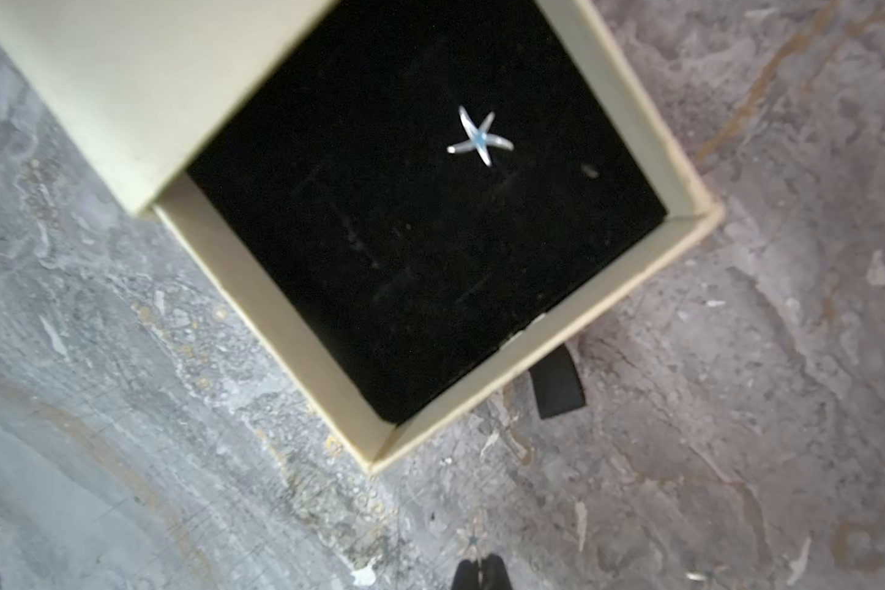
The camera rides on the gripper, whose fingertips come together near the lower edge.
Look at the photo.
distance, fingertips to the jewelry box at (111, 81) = 11cm
